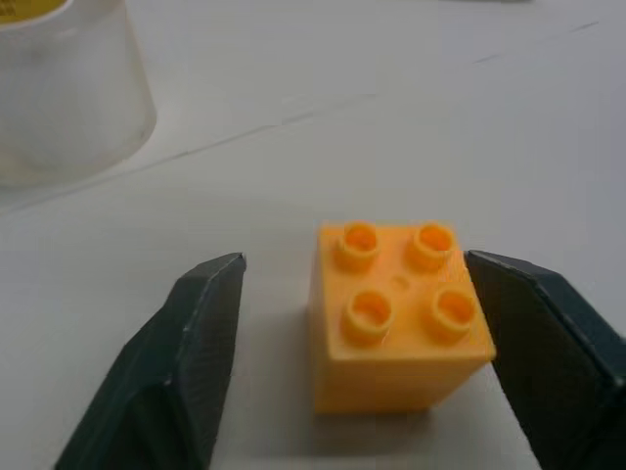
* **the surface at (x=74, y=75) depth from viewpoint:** 126 millimetres
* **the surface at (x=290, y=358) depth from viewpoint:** 99 millimetres
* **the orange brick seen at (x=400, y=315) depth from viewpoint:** 76 millimetres
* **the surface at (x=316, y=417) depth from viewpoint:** 92 millimetres
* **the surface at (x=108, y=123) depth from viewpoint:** 140 millimetres
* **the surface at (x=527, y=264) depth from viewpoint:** 86 millimetres
